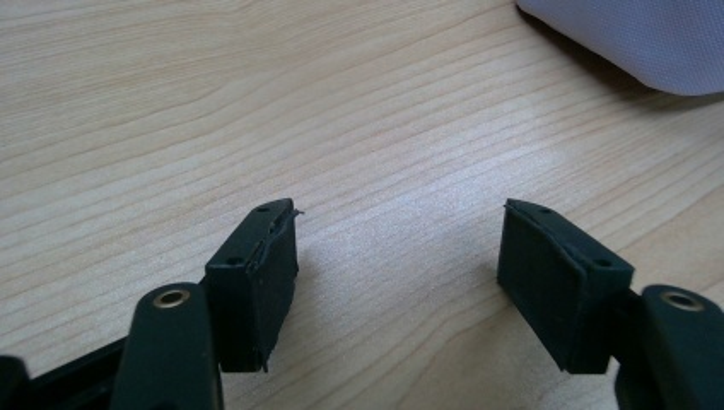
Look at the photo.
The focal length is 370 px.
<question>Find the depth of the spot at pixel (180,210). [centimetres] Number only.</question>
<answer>12.0</answer>
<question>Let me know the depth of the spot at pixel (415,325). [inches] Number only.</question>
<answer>4.0</answer>
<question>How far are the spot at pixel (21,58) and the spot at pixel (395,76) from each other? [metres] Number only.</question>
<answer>0.157</answer>
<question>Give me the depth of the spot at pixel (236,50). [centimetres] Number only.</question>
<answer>15.9</answer>
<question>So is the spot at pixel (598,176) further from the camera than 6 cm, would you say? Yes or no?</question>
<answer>yes</answer>
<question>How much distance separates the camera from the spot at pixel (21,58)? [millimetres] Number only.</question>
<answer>155</answer>
